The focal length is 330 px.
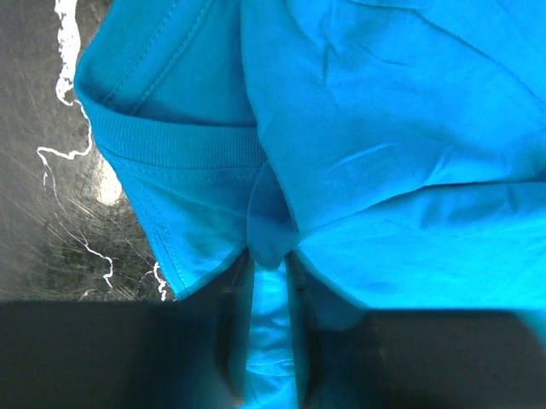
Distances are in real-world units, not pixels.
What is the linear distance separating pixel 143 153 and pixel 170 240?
0.04 metres

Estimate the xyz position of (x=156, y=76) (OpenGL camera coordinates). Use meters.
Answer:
(-0.039, 0.043, -0.109)

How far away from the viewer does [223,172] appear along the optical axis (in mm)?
126

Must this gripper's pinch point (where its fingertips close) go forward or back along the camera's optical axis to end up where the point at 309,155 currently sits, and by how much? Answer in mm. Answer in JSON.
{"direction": "back", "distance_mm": 33}

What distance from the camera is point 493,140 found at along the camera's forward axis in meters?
0.13

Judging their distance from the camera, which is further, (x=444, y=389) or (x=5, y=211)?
(x=5, y=211)

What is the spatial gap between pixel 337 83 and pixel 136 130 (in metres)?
0.07

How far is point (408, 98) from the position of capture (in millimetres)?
121

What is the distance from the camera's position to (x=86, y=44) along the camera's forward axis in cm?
10.1

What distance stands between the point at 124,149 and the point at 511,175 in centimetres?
15.2

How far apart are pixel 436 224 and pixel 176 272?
0.369 feet

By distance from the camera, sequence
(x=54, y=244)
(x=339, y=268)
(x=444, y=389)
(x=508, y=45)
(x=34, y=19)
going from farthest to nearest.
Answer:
(x=339, y=268), (x=54, y=244), (x=508, y=45), (x=34, y=19), (x=444, y=389)

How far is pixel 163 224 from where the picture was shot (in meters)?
0.14

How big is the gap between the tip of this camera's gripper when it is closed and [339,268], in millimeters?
41

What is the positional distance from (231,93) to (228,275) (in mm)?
62

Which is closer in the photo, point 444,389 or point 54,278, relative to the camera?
point 444,389

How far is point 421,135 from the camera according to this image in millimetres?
123

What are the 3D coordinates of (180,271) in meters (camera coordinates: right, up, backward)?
(-0.042, -0.029, -0.150)

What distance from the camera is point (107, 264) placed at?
14.6 cm

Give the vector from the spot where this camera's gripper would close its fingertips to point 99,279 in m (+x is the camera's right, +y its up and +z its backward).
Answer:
(-0.078, -0.014, -0.001)

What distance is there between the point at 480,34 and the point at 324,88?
5.6 cm

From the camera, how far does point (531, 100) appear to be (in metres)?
0.13

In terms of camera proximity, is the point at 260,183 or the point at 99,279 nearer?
the point at 260,183

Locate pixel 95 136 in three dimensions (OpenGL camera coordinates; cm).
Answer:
(-6.0, 2.4, -11.0)

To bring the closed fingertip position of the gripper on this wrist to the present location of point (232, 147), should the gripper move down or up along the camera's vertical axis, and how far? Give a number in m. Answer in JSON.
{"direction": "up", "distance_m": 0.041}

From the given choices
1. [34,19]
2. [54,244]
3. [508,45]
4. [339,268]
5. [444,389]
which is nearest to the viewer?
[444,389]

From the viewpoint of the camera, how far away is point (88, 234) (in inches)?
5.38
